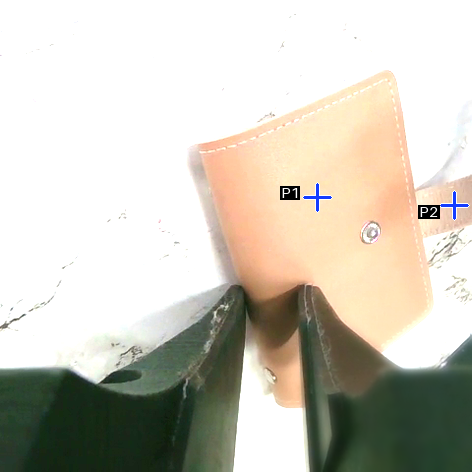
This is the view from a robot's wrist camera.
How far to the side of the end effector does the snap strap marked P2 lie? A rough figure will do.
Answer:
Right by 7 cm.
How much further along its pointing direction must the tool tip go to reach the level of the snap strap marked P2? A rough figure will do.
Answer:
3 cm.
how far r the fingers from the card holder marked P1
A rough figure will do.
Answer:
4 cm.
